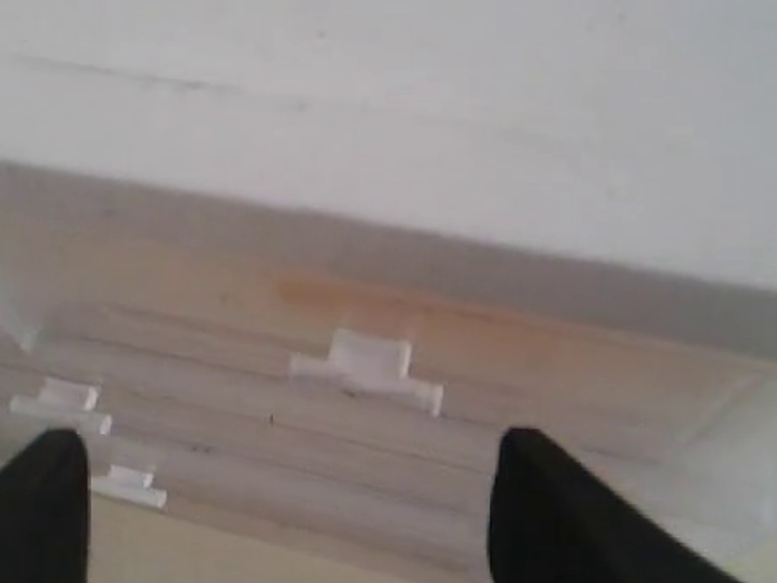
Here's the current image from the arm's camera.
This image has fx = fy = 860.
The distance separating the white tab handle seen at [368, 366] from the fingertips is 4.3 cm.
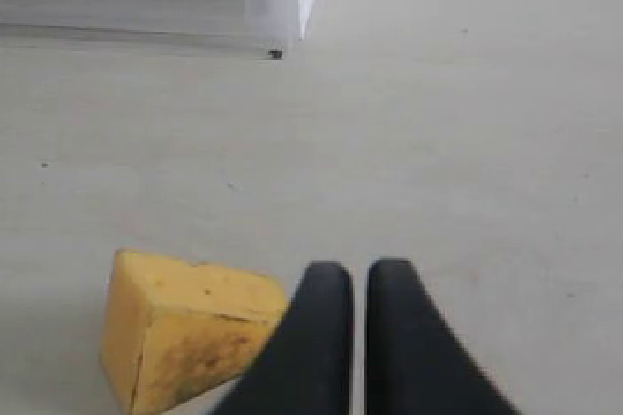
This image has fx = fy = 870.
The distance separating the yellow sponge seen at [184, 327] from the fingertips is 18.0 cm.
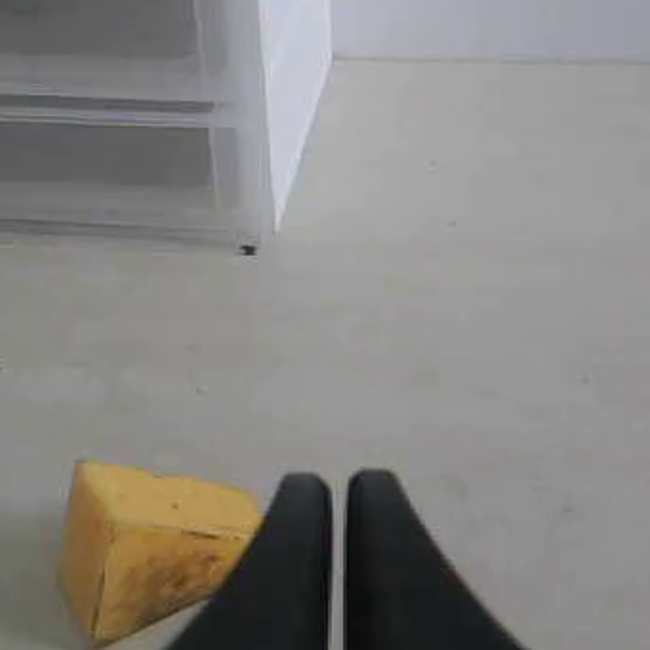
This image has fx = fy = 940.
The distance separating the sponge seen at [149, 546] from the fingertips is 18.1 cm.
